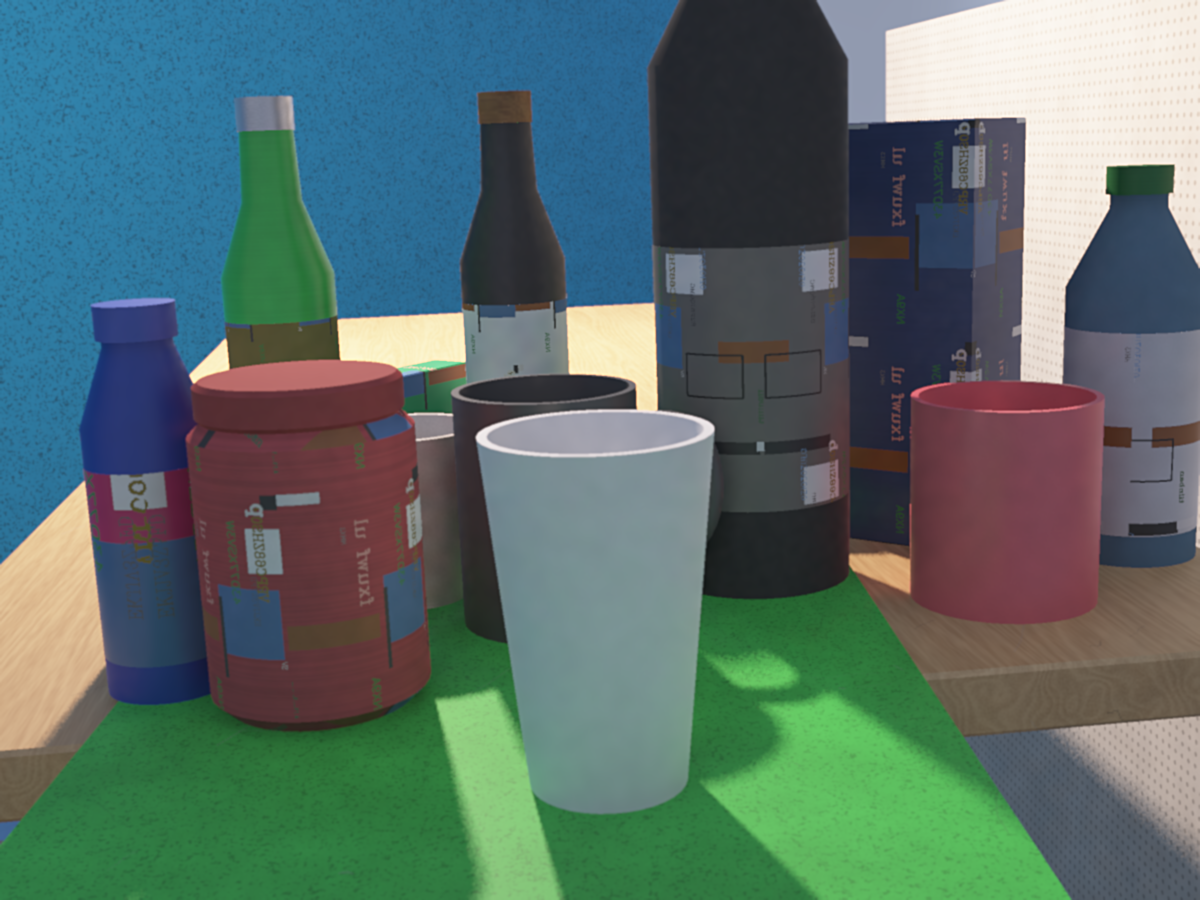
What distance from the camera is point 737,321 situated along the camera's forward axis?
0.620 m

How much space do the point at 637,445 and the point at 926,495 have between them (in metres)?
0.195

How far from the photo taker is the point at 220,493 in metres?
0.498

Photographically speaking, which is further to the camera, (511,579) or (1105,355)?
(1105,355)

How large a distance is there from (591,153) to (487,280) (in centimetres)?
390.0

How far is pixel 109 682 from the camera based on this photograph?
0.556 metres

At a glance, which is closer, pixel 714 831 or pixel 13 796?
pixel 714 831

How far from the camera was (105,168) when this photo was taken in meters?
3.272

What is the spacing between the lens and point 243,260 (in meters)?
0.758

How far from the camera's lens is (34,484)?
321.2 centimetres

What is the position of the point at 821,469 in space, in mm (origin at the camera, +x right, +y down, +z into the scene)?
(98, 9, 641)

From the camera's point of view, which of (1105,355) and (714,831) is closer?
(714,831)

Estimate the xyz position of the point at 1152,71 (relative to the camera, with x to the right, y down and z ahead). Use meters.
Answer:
(0.457, -0.313, 1.200)

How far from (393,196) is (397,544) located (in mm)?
3560

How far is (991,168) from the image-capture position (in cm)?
68.8

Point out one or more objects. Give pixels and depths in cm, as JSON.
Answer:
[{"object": "box", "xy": [926, 287], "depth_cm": 69.5}, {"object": "cup", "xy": [601, 596], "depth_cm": 42.2}]

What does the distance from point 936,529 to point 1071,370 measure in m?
0.125

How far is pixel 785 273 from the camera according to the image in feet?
2.020
